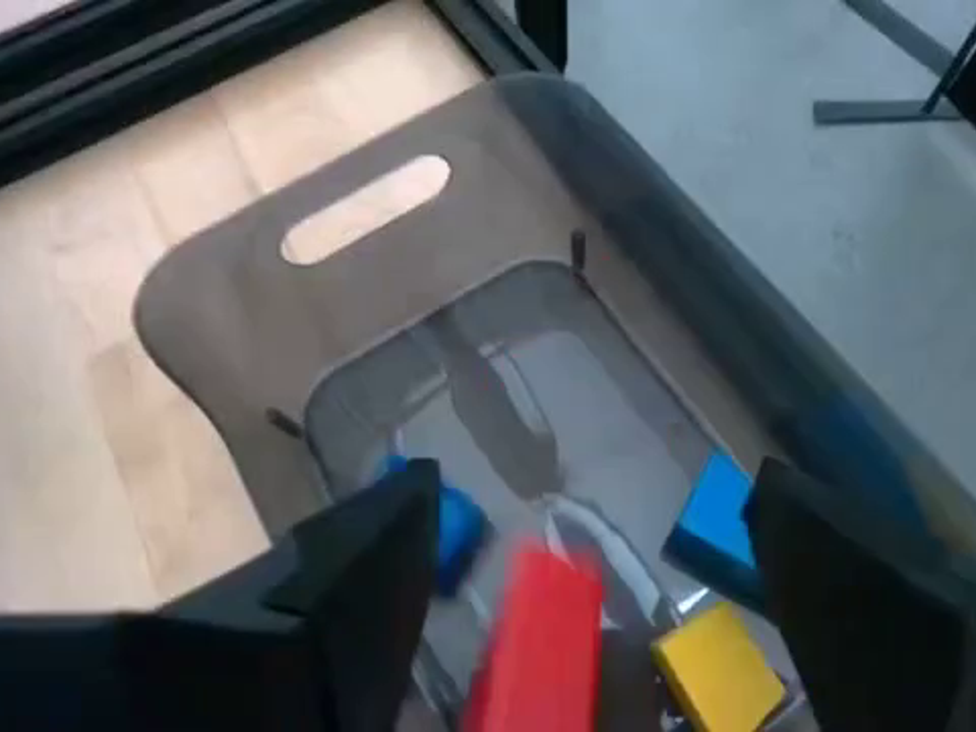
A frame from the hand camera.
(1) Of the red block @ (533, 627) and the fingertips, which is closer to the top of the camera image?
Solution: The fingertips.
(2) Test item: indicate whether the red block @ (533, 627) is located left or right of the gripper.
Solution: Left.
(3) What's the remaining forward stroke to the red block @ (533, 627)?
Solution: 4.5cm.
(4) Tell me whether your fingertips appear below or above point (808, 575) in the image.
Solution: Above.
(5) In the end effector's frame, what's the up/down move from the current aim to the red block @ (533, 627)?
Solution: Down: 7.1cm.
